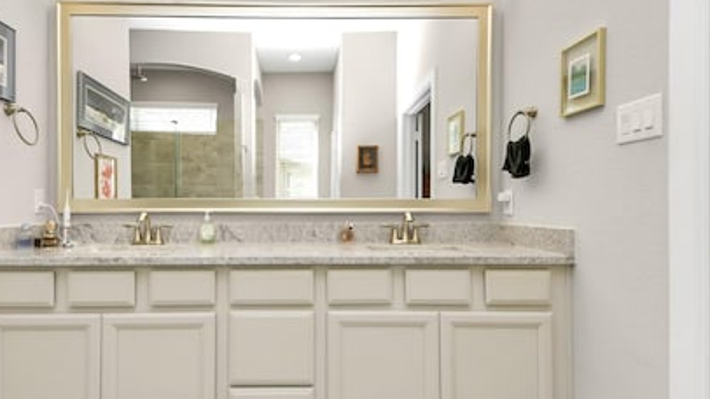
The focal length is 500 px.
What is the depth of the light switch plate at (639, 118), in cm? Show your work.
Edges: (661, 93), (618, 143)
True size ≈ 19.8 cm
Size in pixels = √((661 − 618)² + (143 − 93)²) = 66 px
Depth = focal length × true size / size in pixels = 500 × 19.8 / 66 = 150.0 cm
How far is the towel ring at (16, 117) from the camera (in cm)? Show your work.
Edges: (12, 102), (35, 145)
True size ≈ 21.3 cm
Size in pixels = √((35 − 12)² + (145 − 102)²) = 49 px
Depth = focal length × true size / size in pixels = 500 × 21.3 / 49 = 217.3 cm
